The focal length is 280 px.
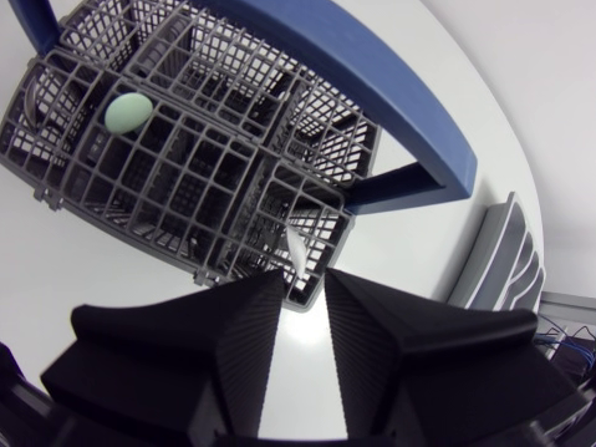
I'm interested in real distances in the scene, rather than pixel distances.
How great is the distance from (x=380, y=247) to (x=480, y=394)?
298mm

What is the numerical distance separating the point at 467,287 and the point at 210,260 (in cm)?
36.6

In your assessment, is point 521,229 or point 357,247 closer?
point 357,247

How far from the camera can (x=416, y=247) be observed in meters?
0.345

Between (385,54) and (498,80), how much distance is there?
58.2 cm

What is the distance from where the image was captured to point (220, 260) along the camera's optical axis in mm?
140

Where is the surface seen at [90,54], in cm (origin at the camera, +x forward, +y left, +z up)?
(10.6, 12.1, 9.3)

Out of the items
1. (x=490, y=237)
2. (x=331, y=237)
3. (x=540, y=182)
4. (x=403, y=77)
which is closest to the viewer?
(x=403, y=77)

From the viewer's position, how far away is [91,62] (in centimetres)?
10.7

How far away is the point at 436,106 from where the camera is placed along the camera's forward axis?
0.223 ft

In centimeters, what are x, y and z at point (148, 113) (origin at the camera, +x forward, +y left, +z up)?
(11.8, 7.5, 5.3)

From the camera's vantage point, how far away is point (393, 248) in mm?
330

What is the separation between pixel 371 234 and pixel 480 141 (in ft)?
0.987

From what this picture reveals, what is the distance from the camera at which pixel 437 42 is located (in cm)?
37.1

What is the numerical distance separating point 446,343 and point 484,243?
0.428 meters

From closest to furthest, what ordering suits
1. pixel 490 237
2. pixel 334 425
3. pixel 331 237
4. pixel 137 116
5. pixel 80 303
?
pixel 137 116 < pixel 331 237 < pixel 80 303 < pixel 334 425 < pixel 490 237

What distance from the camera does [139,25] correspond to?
0.115 m

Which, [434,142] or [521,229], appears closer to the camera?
[434,142]

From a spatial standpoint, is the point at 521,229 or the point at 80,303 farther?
the point at 521,229

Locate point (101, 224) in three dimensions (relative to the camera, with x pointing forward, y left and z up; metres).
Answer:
(0.116, 0.098, -0.003)

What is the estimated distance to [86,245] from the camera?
0.678ft

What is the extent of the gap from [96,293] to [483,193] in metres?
0.557

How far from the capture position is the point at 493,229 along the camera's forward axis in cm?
37.0
